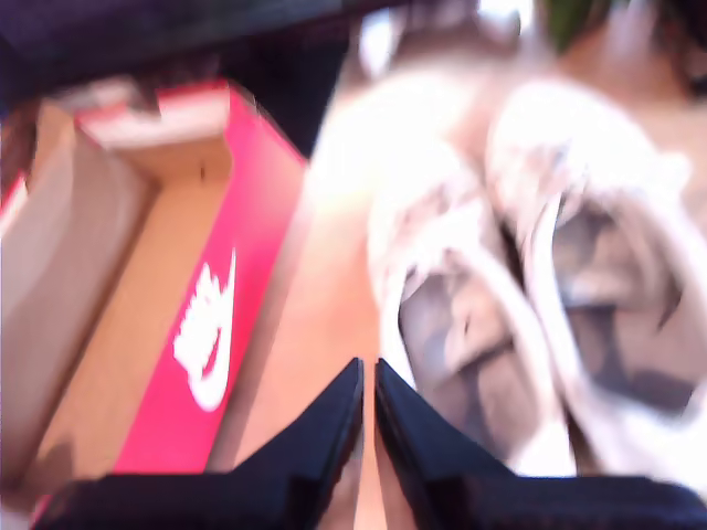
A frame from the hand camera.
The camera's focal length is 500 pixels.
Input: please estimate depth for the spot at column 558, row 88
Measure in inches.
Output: Approx. 16.1 inches.
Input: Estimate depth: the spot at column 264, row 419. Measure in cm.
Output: Approx. 37.5 centimetres.
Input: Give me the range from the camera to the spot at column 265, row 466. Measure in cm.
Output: Approx. 8.0 centimetres.
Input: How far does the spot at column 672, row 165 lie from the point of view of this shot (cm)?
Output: Approx. 33.6 centimetres.
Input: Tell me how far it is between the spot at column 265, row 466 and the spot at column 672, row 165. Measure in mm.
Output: Approx. 354 millimetres.
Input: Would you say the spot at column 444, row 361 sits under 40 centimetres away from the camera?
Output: Yes.
